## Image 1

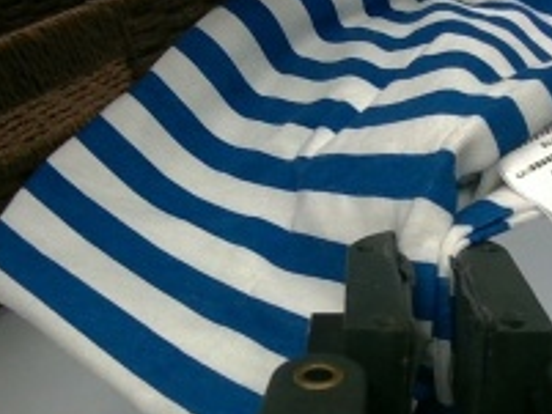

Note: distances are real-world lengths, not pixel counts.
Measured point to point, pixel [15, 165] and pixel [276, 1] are 16.4 centimetres apart.
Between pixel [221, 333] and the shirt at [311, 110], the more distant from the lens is the shirt at [311, 110].
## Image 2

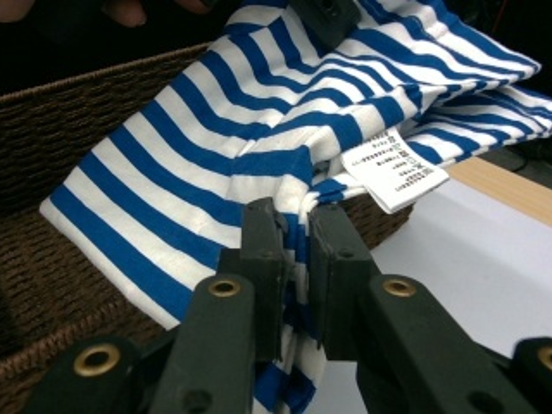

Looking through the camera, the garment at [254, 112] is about 18.1 centimetres away.
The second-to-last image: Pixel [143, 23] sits 31.3 centimetres from the camera.
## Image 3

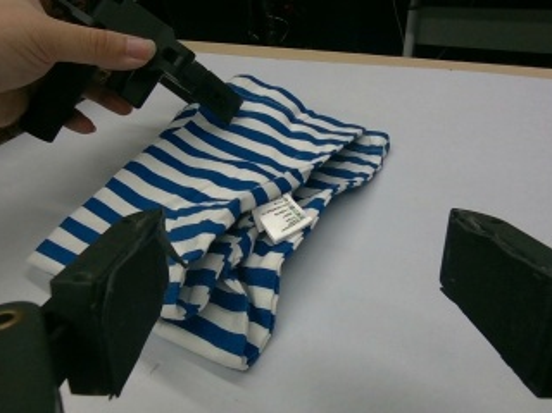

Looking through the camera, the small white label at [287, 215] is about 20.0 centimetres away.
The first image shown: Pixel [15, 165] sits 29.5 centimetres from the camera.
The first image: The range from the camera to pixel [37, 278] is 15.4 centimetres.
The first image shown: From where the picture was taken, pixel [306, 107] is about 17.4 centimetres away.
